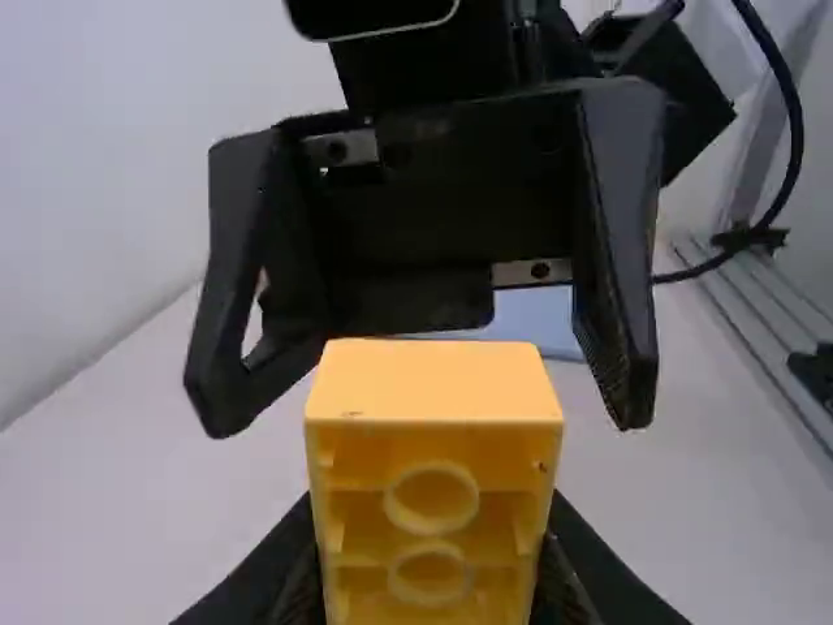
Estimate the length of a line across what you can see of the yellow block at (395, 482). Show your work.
Real span ≈ 3.3 cm
Endpoints: (309, 482), (555, 482)
Span in pixels = 555 - 309 = 246 px
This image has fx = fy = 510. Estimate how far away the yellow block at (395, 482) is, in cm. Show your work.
Distance from the camera = focal length · real span / span in pixels = 510 · 3.3 / 246 = 6.8 cm
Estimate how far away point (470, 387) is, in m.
0.070
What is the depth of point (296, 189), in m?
0.142
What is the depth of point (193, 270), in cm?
68.5
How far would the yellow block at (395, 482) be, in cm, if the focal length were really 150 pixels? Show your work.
Distance from the camera = focal length · real span / span in pixels = 150 · 3.3 / 246 = 2.0 cm
